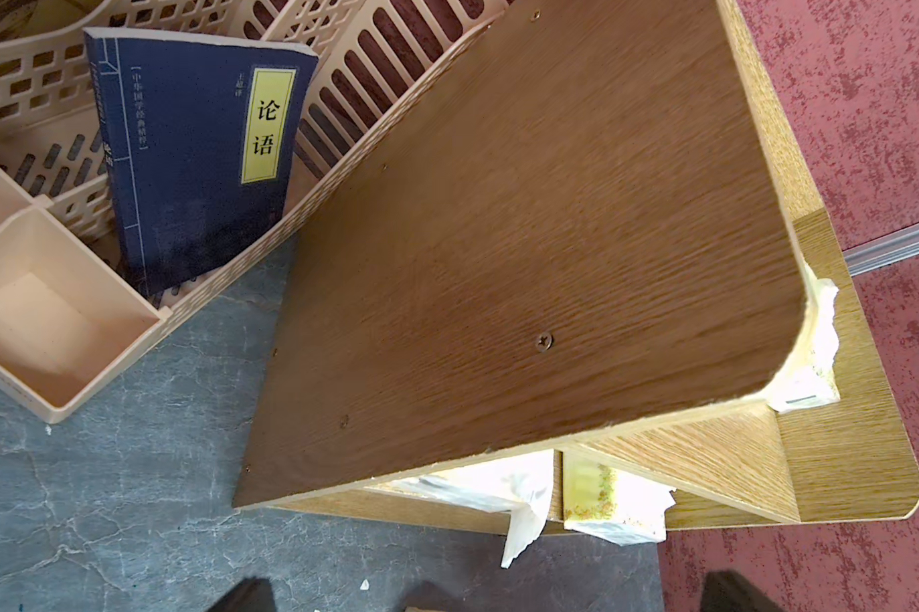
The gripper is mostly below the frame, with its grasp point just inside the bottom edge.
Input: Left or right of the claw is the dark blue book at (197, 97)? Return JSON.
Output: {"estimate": "left"}
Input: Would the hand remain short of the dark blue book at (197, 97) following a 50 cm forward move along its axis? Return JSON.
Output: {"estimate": false}
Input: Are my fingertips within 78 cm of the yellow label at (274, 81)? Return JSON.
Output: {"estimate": true}
